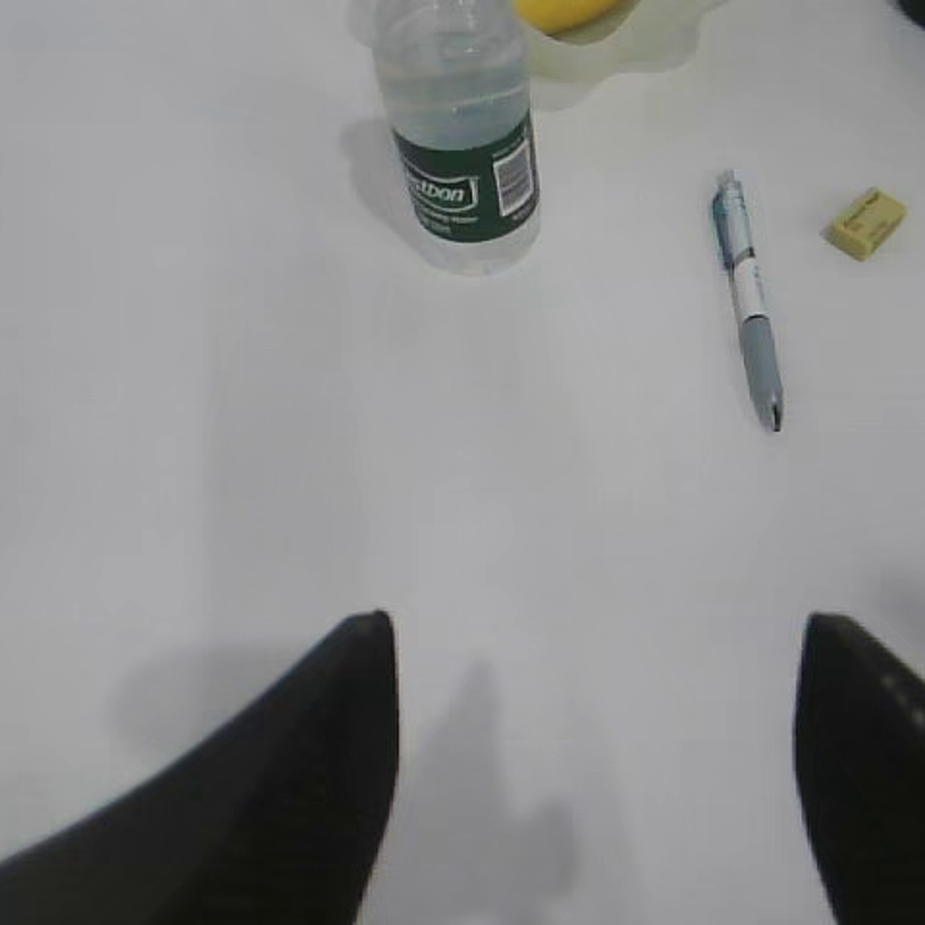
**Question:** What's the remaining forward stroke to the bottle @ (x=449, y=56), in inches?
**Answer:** Approximately 10.7 inches

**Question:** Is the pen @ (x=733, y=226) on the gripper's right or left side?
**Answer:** Right

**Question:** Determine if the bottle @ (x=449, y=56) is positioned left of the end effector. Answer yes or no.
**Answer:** Yes

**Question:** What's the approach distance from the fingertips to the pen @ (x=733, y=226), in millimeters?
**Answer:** Approximately 336 millimeters

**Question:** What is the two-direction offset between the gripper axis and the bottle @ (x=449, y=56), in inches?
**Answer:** 1.9 inches left, then 2.9 inches up

